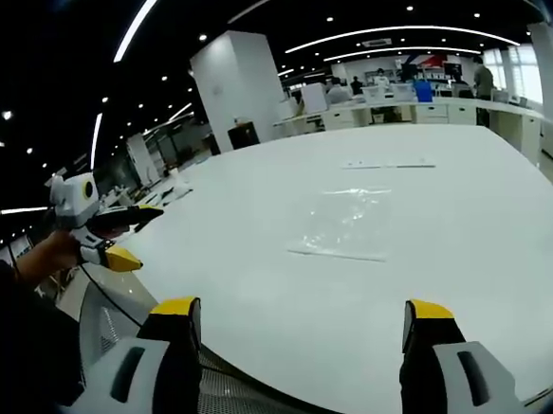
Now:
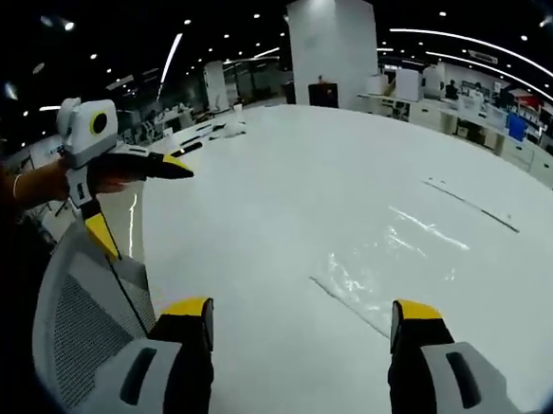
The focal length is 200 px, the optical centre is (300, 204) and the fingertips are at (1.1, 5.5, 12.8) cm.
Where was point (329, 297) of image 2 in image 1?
[308, 256]
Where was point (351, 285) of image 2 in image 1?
[313, 241]
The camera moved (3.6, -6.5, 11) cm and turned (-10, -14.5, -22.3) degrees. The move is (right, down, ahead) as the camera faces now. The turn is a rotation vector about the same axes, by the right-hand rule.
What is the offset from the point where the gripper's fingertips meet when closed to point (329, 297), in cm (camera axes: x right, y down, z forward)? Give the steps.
In image 1: (308, 256)
Lens distortion: too large to triangulate
Depth ≈ 22.0 cm
Right of the camera ≈ 3.5 cm
Down from the camera ≈ 11.2 cm
Offset = (right, down, depth) - fingertips = (3.5, 11.2, 22.0) - (1.1, 5.5, 12.8) = (2.4, 5.7, 9.2) cm
Between the fingers? no
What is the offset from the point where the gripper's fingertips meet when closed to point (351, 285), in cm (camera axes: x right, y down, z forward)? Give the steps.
In image 1: (313, 241)
Lens distortion: too large to triangulate
Depth ≈ 23.0 cm
Right of the camera ≈ 6.3 cm
Down from the camera ≈ 10.2 cm
Offset = (right, down, depth) - fingertips = (6.3, 10.2, 23.0) - (1.1, 5.5, 12.8) = (5.2, 4.7, 10.2) cm
Between the fingers? no
